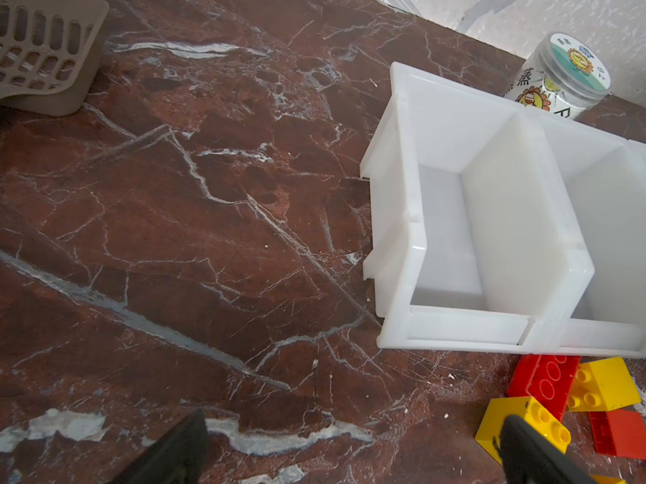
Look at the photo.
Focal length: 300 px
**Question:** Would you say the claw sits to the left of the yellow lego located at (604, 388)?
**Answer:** Yes.

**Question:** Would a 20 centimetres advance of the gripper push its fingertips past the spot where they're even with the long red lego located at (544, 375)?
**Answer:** Yes.

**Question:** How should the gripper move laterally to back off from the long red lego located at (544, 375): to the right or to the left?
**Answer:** Left.

